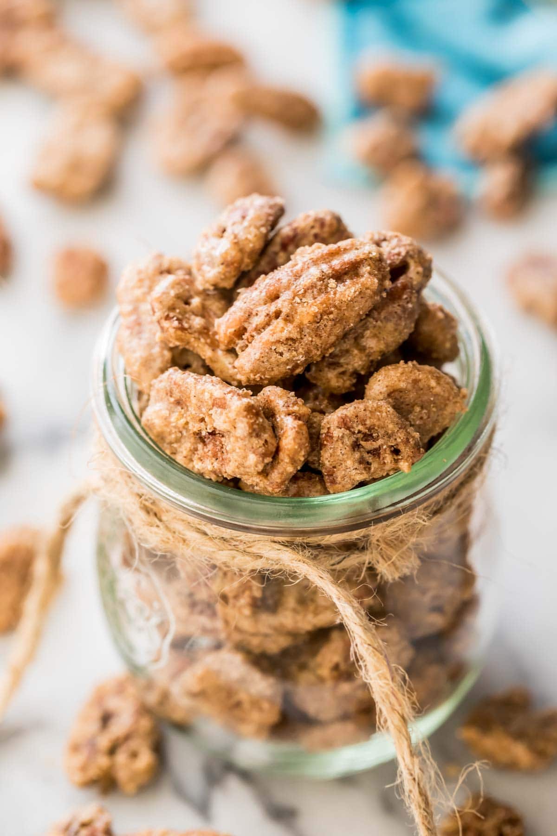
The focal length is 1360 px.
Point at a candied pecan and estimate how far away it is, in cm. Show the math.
Pixel: (301, 308)
Edges: (236, 361), (380, 252)
Size in the image = √((380 − 236)² + (361 − 252)²) = 181 px
Physical size ≈ 3.2 cm
Distance = focal length × physical size / size in the image = 1360 × 3.2 / 181 = 24.0 cm
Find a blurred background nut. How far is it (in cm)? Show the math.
Pixel: (79, 277)
Edges: (79, 246), (81, 307)
Size in the image = √((81 − 79)² + (307 − 246)²) = 61 px
Physical size ≈ 1.8 cm
Distance = focal length × physical size / size in the image = 1360 × 1.8 / 61 = 40.1 cm
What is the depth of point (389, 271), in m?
0.248
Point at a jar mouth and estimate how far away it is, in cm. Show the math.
Pixel: (305, 507)
Edges: (124, 464), (492, 424)
Size in the image = √((492 − 124)² + (464 − 424)²) = 370 px
Physical size ≈ 6.7 cm
Distance = focal length × physical size / size in the image = 1360 × 6.7 / 370 = 24.6 cm
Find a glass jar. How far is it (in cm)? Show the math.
Pixel: (289, 628)
Edges: (126, 661), (489, 511)
Size in the image = √((489 − 126)² + (661 − 511)²) = 393 px
Physical size ≈ 7.9 cm
Distance = focal length × physical size / size in the image = 1360 × 7.9 / 393 = 27.3 cm
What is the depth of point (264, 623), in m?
0.261
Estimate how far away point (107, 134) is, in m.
0.441
